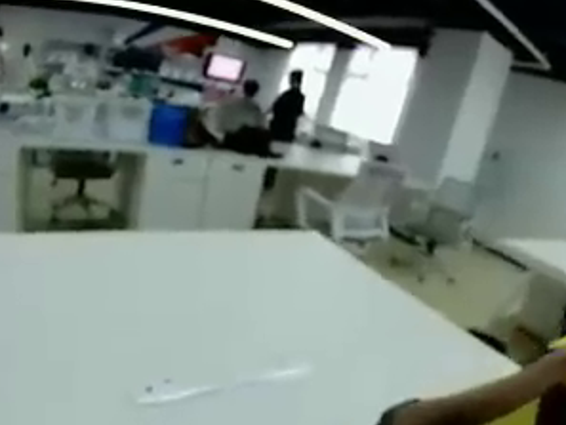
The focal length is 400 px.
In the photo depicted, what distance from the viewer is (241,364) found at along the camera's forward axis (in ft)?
1.983

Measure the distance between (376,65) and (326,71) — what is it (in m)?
0.762

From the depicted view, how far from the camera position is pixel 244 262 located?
100.8 centimetres

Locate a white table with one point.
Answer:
(0, 395)

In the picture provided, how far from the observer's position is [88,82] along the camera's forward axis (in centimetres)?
497.0

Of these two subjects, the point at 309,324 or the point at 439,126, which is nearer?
the point at 309,324

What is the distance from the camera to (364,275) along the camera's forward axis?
1.088 meters

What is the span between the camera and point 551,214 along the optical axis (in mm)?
3951

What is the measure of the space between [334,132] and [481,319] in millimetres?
2720

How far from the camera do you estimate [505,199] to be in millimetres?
4446

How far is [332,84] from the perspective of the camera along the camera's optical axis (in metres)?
6.051

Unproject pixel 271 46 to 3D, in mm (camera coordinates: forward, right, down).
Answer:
(6423, -327, -2763)

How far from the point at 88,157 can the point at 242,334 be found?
2.909m

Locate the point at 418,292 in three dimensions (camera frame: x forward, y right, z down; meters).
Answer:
(3.030, 1.064, 0.631)

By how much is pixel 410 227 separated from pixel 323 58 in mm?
3536

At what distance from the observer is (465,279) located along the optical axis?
11.658 feet

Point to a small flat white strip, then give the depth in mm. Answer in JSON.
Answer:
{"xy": [220, 384], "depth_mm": 553}

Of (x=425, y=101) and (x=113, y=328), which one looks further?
(x=425, y=101)
